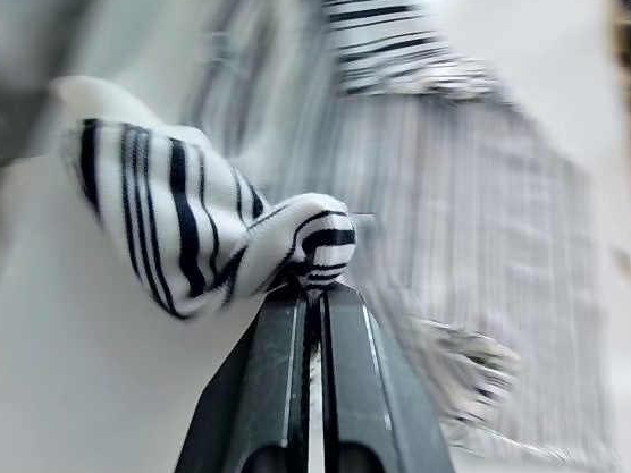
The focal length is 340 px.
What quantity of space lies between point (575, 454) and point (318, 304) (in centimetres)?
29.6

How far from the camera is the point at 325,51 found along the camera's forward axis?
217mm

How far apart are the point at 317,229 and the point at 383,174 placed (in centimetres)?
14.0

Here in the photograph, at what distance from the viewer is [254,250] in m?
0.085

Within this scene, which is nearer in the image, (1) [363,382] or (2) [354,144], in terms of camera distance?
(1) [363,382]

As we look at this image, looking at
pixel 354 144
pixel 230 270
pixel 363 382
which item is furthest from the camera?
pixel 354 144

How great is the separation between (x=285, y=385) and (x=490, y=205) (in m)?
0.253

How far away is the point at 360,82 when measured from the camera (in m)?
0.223

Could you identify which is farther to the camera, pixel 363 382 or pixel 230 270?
pixel 230 270

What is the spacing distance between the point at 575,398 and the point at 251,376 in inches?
12.53

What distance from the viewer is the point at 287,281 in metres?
0.084

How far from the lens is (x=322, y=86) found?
0.209 m

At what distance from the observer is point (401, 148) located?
226mm

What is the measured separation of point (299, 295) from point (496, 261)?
0.218 metres

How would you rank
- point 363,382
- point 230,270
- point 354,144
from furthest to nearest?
point 354,144
point 230,270
point 363,382

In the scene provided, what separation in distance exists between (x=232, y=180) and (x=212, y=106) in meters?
0.092

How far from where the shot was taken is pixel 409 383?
59mm

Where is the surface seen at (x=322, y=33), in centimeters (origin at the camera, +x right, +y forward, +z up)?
(0.5, 22.0, 12.1)

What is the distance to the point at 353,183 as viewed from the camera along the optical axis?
0.198 m

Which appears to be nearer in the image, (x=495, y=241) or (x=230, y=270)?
(x=230, y=270)

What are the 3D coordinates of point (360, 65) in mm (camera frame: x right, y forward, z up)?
(28, 227, 106)

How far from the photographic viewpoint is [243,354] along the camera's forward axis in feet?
0.210

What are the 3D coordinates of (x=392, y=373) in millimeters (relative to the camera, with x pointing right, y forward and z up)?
(14, 60, -25)
